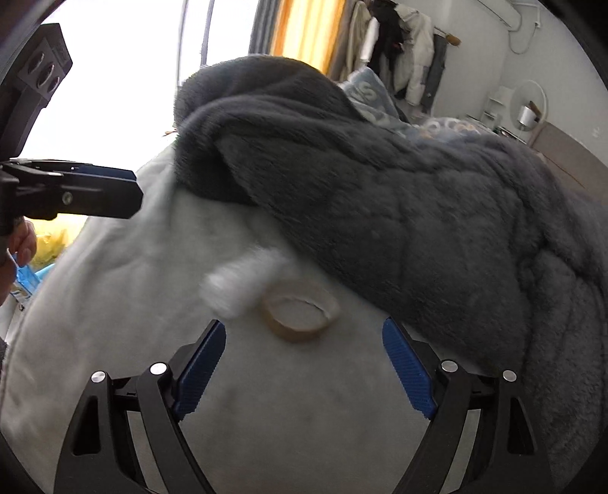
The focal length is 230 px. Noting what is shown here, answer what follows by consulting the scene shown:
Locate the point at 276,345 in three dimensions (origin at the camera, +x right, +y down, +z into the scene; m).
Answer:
(-0.018, 0.060, 0.148)

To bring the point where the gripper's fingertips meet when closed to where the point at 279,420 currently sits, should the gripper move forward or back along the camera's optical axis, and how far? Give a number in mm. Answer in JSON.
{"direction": "back", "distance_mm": 18}

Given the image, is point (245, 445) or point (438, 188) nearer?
point (245, 445)

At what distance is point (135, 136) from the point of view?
121.9 centimetres

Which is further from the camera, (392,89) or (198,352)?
(392,89)

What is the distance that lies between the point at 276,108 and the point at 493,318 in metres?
0.257

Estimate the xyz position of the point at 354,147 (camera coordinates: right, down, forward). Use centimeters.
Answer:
(4.9, -10.4, 20.3)

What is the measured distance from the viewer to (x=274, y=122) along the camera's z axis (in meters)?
0.171

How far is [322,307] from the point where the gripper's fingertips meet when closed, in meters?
0.049

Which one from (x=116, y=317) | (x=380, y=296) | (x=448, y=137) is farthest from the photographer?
(x=448, y=137)

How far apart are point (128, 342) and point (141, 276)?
59mm

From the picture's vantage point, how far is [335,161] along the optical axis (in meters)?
0.186

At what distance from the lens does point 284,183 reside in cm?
17.7

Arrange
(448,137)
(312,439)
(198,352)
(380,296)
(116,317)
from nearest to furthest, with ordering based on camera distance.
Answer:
(198,352)
(312,439)
(116,317)
(380,296)
(448,137)

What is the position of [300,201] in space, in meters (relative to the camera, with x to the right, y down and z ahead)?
(-0.002, -0.042, 0.178)

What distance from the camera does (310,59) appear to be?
1285 mm

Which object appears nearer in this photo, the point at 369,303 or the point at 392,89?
the point at 369,303

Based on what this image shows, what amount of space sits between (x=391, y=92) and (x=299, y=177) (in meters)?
2.003

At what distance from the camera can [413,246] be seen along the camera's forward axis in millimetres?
162

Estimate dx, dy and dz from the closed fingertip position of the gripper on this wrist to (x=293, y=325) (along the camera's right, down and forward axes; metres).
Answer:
(-0.008, 0.013, 0.033)

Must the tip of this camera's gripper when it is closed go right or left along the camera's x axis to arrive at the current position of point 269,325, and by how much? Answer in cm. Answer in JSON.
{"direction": "left", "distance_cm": 2.4}

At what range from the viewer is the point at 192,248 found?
0.194 metres

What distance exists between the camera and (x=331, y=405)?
0.124 m

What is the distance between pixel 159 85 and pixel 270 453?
2.264m

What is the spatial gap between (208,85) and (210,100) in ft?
0.084

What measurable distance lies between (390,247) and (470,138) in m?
0.311

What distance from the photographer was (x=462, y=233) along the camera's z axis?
157 millimetres
